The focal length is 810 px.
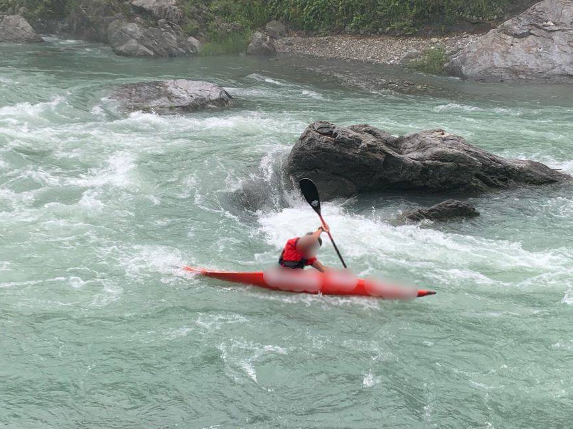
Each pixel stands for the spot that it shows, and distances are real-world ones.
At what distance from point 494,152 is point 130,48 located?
529 inches

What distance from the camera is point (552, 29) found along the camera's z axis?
73.3 feet

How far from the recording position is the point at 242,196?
1198 centimetres

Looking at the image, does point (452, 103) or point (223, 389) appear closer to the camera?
point (223, 389)

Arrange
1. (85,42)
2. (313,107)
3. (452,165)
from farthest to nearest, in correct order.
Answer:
(85,42) > (313,107) > (452,165)

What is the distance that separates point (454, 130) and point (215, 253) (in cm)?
744

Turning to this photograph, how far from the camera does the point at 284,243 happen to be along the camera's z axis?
34.8 ft

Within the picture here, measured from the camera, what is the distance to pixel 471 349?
768 centimetres

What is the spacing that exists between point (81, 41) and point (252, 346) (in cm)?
2086

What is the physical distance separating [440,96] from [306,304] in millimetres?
11886

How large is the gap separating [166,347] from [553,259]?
16.0 feet

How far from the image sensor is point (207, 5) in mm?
26924

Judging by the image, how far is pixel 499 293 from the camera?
886 centimetres

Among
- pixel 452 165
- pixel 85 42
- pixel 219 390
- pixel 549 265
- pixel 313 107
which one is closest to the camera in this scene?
pixel 219 390

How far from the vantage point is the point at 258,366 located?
24.2 ft

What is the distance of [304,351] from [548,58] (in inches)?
645

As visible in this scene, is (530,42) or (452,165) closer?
(452,165)

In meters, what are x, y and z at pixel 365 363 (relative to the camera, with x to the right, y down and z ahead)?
(0.73, 1.38, 7.49)

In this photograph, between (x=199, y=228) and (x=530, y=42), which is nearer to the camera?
(x=199, y=228)

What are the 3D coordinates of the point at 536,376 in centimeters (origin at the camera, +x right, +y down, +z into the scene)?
(222, 144, 721)

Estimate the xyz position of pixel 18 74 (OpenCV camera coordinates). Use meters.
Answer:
(-6.54, -3.41, 19.86)

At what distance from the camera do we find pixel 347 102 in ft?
61.2

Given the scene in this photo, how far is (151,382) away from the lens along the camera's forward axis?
7.03 metres
